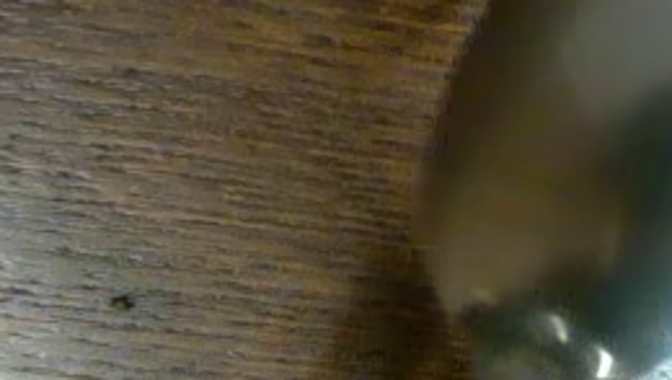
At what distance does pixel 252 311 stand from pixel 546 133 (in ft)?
0.116

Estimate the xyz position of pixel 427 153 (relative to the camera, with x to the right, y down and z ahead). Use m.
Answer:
(0.008, -0.003, 0.076)

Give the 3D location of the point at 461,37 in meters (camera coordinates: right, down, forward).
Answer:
(0.011, -0.013, 0.070)

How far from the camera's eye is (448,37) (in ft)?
0.230

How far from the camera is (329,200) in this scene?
78 mm

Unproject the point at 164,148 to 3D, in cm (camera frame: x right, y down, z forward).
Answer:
(-1.5, -0.4, 7.7)

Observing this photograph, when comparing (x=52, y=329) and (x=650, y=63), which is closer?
(x=650, y=63)

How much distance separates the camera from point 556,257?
0.071 meters

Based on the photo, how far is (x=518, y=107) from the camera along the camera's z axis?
67mm

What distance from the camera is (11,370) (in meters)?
0.090

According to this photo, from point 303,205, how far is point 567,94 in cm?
2.7

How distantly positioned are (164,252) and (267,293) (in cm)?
1.1

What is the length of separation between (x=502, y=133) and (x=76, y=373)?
0.052m

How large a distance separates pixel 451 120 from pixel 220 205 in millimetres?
23

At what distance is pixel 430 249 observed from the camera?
0.261ft

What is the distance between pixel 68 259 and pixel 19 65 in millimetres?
20

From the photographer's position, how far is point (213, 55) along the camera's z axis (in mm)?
73

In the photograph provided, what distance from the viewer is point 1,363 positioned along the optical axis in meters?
0.090

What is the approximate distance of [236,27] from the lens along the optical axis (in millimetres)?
71
